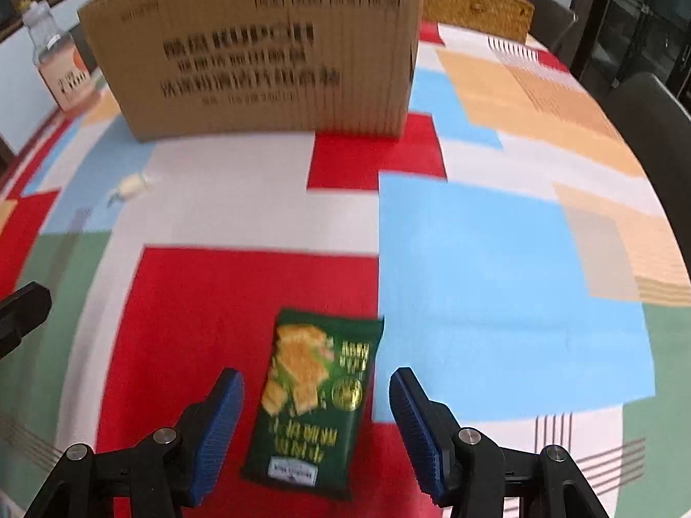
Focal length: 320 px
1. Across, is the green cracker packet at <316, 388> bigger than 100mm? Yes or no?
No.
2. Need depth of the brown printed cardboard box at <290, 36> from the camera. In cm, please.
14.9cm.
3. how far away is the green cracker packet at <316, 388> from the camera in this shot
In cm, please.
It's roughly 14.0cm from the lens.
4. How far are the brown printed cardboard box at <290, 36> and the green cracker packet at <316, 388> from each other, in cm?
~20.0cm
